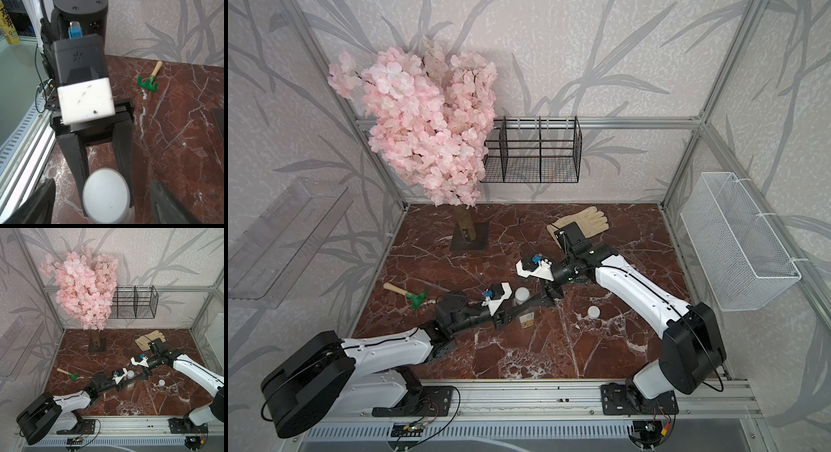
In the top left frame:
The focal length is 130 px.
[INFO] lateral and vertical TCP move to the white cap at pixel (x=106, y=195): right 0.3 cm, down 1.3 cm
